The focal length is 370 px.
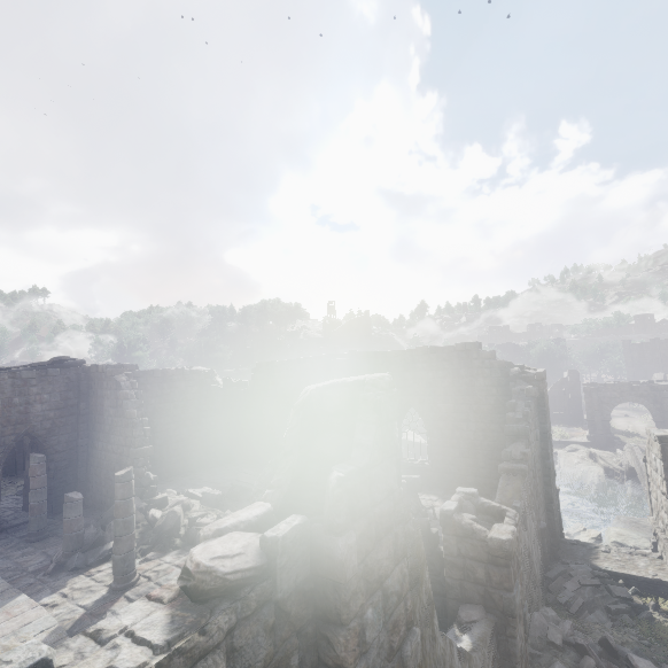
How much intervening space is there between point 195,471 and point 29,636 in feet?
49.8

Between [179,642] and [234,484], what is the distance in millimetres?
17616

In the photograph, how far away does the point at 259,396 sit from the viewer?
25343 mm

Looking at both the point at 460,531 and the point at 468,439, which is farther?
the point at 468,439

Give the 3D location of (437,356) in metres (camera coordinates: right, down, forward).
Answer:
(5.20, 1.23, 18.28)

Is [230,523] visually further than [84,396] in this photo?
No

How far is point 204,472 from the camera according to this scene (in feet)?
76.0

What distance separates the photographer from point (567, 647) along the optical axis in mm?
8850

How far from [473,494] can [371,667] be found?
21.1 feet

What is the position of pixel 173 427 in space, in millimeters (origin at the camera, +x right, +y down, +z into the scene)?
(-9992, 5982, 22983)

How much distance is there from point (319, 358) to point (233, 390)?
800 centimetres

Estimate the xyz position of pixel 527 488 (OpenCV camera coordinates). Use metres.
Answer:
(6.46, 5.22, 12.13)

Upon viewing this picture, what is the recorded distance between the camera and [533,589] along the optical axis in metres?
10.4

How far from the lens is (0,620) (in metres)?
9.12

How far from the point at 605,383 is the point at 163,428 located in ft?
139

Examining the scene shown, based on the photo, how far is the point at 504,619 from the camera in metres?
7.16

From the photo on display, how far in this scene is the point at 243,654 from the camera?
2460mm

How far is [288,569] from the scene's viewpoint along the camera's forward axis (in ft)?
9.24

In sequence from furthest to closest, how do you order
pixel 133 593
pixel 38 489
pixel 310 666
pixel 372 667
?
1. pixel 38 489
2. pixel 133 593
3. pixel 372 667
4. pixel 310 666

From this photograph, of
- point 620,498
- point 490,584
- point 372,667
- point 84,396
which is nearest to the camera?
point 372,667

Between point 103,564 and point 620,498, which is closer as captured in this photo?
point 103,564

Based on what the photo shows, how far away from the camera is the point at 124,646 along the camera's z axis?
2.13 m

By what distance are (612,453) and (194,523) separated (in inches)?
1472
